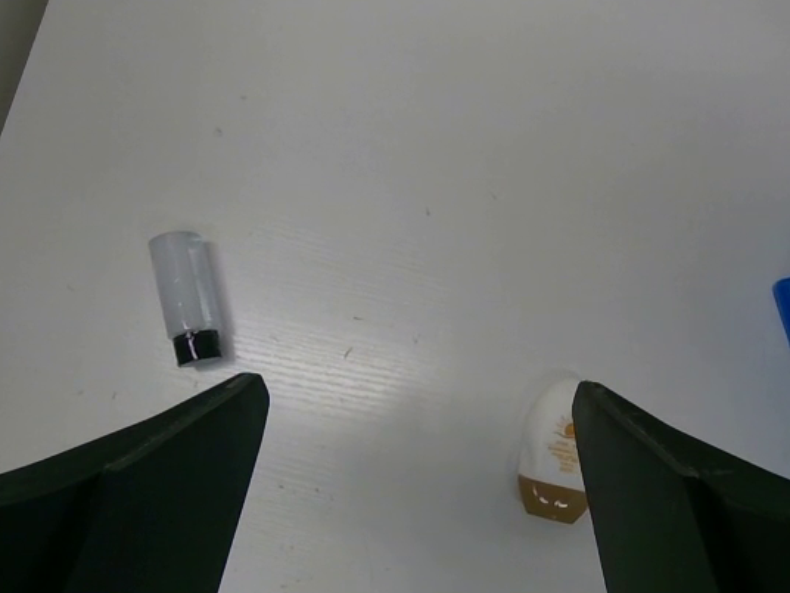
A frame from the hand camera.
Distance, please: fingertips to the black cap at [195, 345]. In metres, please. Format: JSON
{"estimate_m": 0.286}

